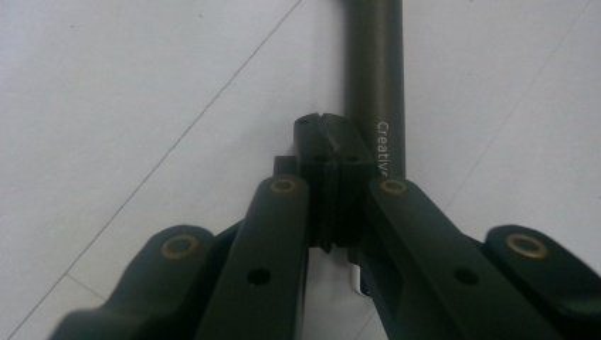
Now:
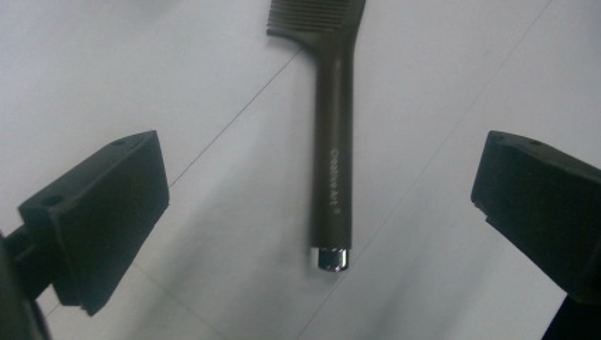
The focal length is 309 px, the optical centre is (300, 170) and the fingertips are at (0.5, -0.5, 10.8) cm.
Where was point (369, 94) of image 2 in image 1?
[417, 41]
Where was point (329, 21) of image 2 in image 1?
out of view
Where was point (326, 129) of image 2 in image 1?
[368, 92]
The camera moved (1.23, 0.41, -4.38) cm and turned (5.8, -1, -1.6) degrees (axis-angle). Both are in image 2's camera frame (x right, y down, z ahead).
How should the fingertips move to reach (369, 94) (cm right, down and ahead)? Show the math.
Match in image 1: (417, 41)
Lens distortion: small
With the camera's turn undone = (417, 41) rotated by (-5.8, 1, 1.6) degrees = (422, 79)
Shift in x = 422 - 369 = 53 px
Pixels from centre = 422 - 300 = 122 px
Depth = (focal length * move right - pixels from centre * move ahead) / shift = (309 * 1.23 - 122 * (-4.38)) / 53 = (380.07 - (-534.36)) / 53 = 914.43 / 53 = 17.3 cm
Right of the camera = (x - centre x) * depth / focal length = (369 - 300) * 17.3 / 309 = 3.9 cm
Down from the camera = (y - centre y) * depth / focal length = (94 - 170) * 17.3 / 309 = -4.3 cm
From the fingertips = (right, down, depth) - fingertips = (3.9, -4.3, 17.3) - (0.5, -0.5, 10.8) = (3.4, -3.8, 6.5) cm
Would the fingertips close on that exact spot? no
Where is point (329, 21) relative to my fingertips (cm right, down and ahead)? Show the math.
Match in image 1: out of view, so can't triangulate
Estimated depth: about 15.8 cm
Right of the camera = (x - centre x) * depth / focal length = (329 - 300) * 15.8 / 309 = 1.5 cm
Down from the camera = (y - centre y) * depth / focal length = (21 - 170) * 15.8 / 309 = -7.6 cm
From the fingertips = (right, down, depth) - fingertips = (1.5, -7.6, 15.8) - (0.5, -0.5, 10.8) = (1.0, -7.1, 5.0) cm
Would the fingertips close on that exact spot? no
